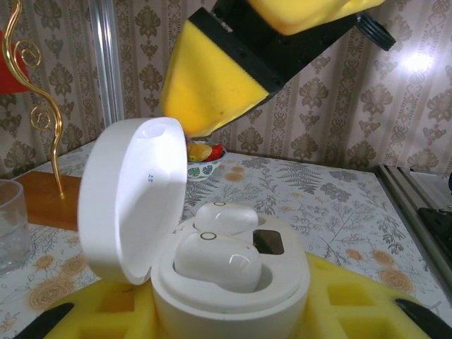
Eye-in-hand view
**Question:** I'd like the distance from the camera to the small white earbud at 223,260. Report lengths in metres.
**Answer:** 0.061 m

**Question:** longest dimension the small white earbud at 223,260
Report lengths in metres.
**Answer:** 0.020 m

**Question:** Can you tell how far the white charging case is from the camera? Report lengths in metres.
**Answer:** 0.071 m

